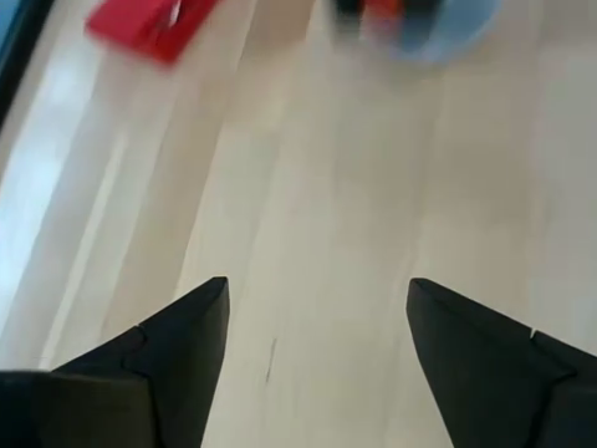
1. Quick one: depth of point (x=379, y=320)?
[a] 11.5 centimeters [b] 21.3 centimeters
b
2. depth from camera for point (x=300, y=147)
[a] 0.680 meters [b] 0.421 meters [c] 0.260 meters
c
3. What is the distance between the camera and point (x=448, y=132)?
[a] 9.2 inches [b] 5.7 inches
a
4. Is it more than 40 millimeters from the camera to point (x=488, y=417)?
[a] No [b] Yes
b
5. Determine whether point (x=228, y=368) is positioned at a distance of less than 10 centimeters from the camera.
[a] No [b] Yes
a
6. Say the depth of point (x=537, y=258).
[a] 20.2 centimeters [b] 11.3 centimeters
a
